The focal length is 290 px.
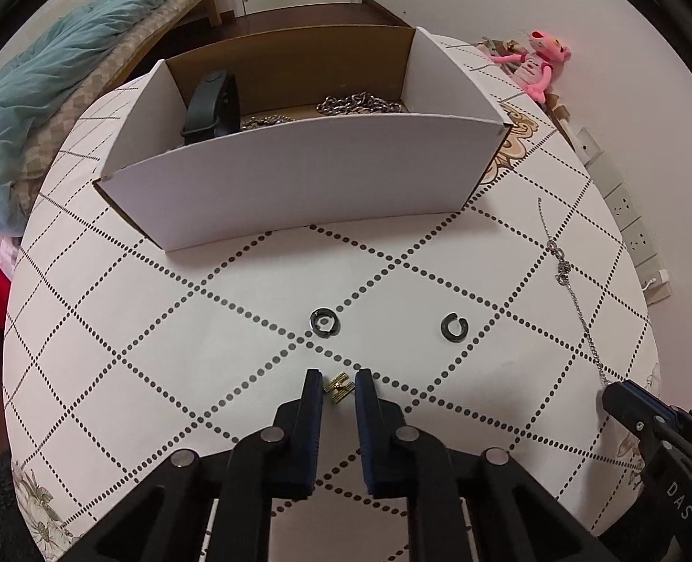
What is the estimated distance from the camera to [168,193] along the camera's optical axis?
10.5 cm

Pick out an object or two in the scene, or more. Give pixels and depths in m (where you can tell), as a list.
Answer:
- small gold earring (338,387): 0.126 m
- white cardboard box (306,177): 0.120 m
- black wristband (213,103): 0.127 m
- teal blanket (38,91)

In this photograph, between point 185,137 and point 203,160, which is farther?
point 185,137

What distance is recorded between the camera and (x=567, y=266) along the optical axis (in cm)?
15.6

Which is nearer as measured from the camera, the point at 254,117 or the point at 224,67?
the point at 224,67

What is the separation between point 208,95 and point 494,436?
0.778 feet

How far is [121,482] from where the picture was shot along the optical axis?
0.317ft

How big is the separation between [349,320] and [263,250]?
0.191 feet

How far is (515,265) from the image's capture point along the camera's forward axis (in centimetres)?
15.4

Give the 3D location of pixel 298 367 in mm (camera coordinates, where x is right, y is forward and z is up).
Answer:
(-22, 129, -40)

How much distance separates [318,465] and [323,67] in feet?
0.79

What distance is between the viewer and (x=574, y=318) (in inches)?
5.61

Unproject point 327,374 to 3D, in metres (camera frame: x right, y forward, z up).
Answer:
(-0.008, 0.128, -0.042)

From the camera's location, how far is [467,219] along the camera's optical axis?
0.536 feet

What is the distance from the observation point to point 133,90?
0.23 metres

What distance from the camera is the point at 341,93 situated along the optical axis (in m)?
0.19

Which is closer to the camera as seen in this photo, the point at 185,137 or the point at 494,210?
the point at 185,137

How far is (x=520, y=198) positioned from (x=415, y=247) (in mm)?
96
